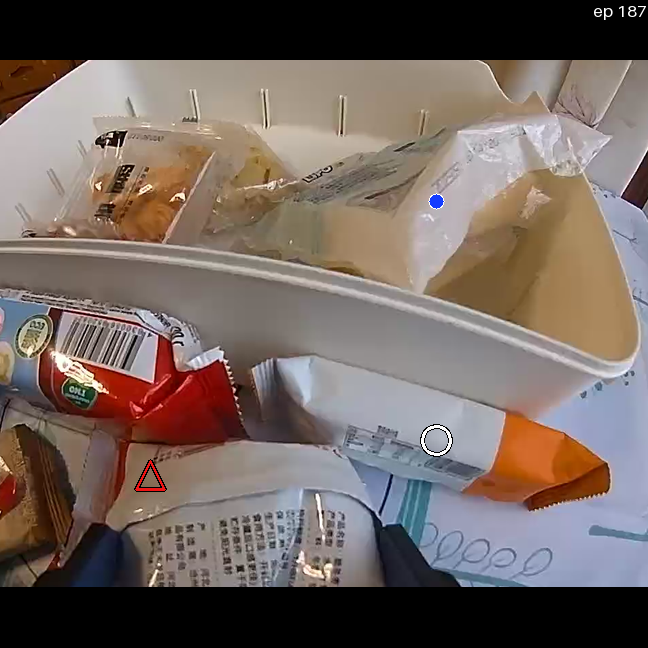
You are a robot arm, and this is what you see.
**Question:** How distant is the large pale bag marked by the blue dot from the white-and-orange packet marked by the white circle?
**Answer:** 7.4cm

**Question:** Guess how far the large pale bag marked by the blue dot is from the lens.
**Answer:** 12.5cm

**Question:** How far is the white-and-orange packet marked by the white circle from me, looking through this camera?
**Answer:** 12.4cm

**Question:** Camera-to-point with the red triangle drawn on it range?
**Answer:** 10.6cm

